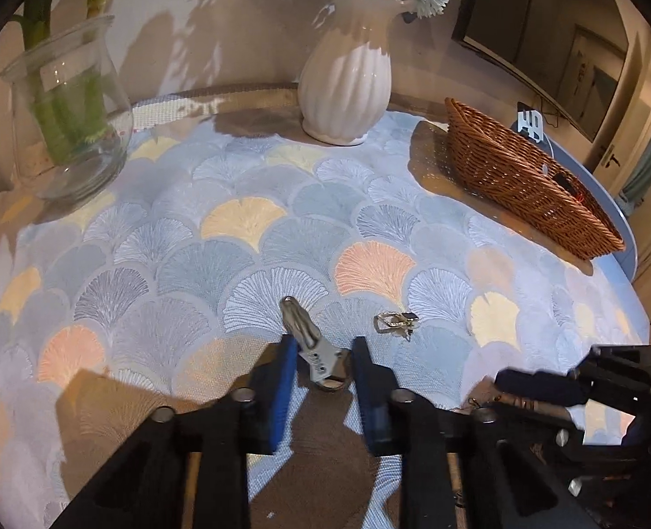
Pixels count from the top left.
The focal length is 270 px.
From where the picture was taken, the silver hair clip near (310, 339) is about 12.8 centimeters away.
The white ribbed vase near (347, 86) and the silver hair clip near (310, 339) sit about 21.2 centimeters from each other.
The distance between the lens and the spot at pixel (387, 182) is 23.3 centimeters.
The 3D distance between the spot at pixel (317, 319) and the spot at pixel (387, 182) comes to 15.1 centimeters.
The photo places the wicker basket near (521, 188) at a depth of 21.3 centimeters.
Taking the spot at pixel (112, 413) as the reference, the spot at pixel (527, 222) is farther away by 16.4 centimeters.
Between the spot at pixel (269, 443) and the white ribbed vase near (347, 86), the object deeper in the scene is the white ribbed vase near (347, 86).
